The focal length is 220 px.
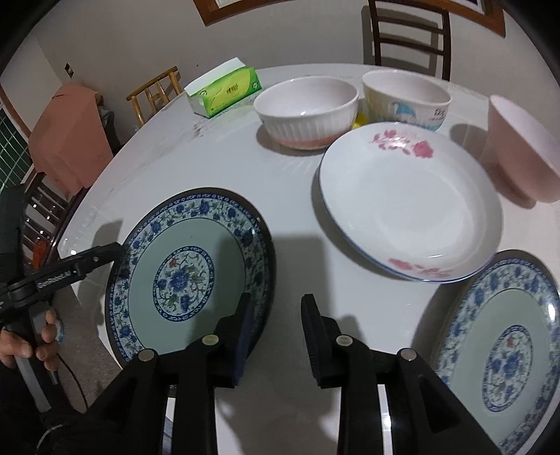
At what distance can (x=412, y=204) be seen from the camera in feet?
0.53

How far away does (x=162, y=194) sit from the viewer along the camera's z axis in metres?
0.27

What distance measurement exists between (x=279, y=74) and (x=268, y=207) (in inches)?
16.95

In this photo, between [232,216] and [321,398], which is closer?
[321,398]

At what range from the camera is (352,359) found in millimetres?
64

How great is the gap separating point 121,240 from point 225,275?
0.650ft

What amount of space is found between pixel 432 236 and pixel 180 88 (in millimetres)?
1500

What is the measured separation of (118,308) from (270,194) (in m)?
0.20

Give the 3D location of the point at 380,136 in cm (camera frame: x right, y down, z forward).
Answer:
(10.9, -11.1, 18.8)

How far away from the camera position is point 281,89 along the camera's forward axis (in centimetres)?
22.1

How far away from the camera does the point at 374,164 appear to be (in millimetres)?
189

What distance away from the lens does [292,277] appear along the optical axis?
6.42 inches

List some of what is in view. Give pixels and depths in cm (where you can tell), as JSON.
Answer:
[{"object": "blue-patterned plate", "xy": [196, 252], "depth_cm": 19.1}, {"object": "ribbed white-and-pink bowl", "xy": [308, 112]}, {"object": "green tissue box", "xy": [224, 91], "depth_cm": 32.6}, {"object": "pink bowl", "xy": [521, 147]}]

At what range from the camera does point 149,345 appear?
152 millimetres

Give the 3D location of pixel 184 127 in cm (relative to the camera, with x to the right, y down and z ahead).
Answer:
(-19.0, -23.7, 37.2)

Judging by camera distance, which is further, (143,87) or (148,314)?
(143,87)

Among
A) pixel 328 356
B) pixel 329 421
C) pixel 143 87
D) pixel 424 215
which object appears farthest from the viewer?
pixel 143 87

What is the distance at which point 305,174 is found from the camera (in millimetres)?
212
